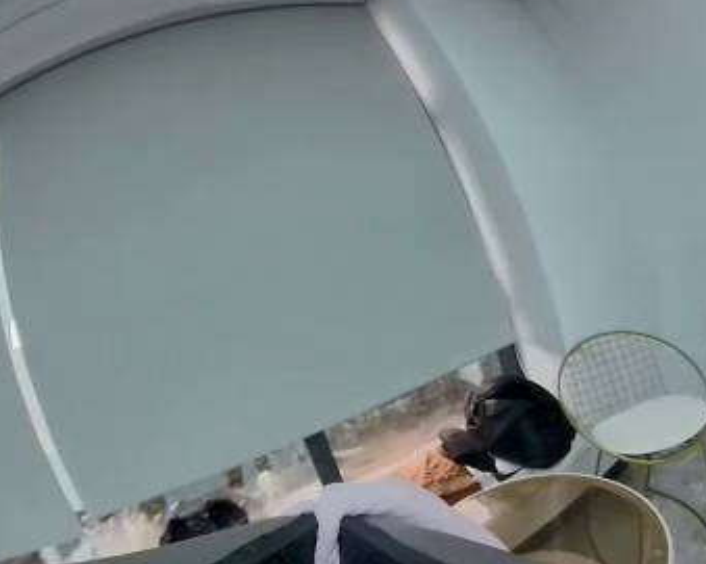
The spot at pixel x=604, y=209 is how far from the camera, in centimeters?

125.5 cm

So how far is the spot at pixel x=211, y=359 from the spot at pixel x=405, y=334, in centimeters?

63.3 cm

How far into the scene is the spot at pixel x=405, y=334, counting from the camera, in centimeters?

105.0 cm

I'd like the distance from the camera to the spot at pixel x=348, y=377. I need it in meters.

0.959 m

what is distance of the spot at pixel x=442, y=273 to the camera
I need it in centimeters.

114.7 cm

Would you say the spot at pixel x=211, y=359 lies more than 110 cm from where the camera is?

nope

